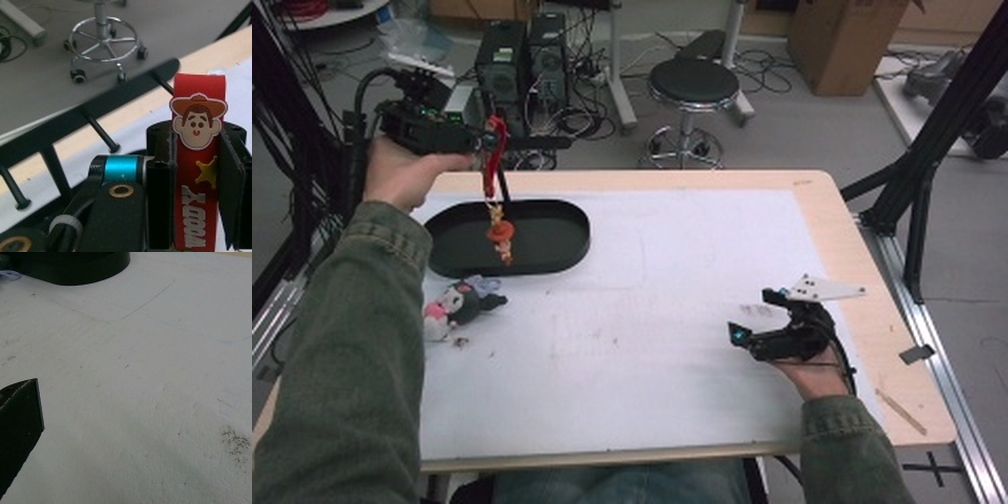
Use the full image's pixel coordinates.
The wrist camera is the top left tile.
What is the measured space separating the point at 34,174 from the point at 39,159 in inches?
1.01

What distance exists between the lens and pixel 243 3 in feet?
6.177

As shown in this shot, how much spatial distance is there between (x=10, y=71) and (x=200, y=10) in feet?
3.898

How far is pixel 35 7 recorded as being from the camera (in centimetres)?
178.9

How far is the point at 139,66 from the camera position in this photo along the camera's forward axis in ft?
4.827

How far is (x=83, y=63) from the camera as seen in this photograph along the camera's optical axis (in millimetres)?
1486

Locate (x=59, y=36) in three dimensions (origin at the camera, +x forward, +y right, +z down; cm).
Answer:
(161.9, -35.1, -48.1)

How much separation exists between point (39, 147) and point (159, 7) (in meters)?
1.803

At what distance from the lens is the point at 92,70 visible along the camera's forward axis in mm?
1458

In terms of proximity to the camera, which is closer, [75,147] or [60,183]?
[60,183]

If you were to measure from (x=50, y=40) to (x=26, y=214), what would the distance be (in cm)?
137.9

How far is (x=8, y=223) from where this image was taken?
1.171 feet

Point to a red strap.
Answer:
[200, 192]

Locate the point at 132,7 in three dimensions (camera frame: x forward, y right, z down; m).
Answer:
(1.810, 0.047, -0.737)

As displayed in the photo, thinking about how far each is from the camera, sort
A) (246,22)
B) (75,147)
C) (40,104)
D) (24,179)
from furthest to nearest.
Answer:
(246,22)
(40,104)
(75,147)
(24,179)

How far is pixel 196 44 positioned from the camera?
62.58 inches

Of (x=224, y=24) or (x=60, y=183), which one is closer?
(x=60, y=183)

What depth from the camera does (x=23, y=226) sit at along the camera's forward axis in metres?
0.327
